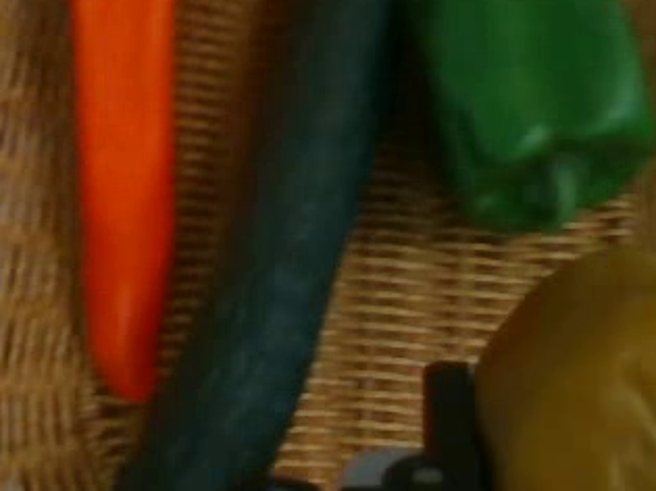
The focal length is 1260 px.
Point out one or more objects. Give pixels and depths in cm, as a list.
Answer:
- yellow-brown fruit (648, 421): 14.8 cm

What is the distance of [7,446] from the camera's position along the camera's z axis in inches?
14.62

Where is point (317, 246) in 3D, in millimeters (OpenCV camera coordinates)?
(-3, 0, 337)

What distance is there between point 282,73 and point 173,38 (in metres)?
0.063

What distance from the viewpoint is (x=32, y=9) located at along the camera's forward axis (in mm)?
403

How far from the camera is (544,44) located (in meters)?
0.343

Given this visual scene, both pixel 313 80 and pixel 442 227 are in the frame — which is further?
pixel 442 227

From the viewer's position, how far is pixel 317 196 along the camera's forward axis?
1.120 feet

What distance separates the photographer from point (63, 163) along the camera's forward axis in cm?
40.2

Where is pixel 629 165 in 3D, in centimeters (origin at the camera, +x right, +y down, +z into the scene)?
(8.7, -2.3, 36.0)

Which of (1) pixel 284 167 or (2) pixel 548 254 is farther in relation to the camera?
(2) pixel 548 254

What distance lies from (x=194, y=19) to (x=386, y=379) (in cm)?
13.3

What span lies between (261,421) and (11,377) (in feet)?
0.335

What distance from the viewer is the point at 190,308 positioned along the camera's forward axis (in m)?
0.394

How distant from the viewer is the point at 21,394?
1.247 ft

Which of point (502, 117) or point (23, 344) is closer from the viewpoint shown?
point (502, 117)

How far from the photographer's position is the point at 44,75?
15.93 inches

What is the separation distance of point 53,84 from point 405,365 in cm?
14.3
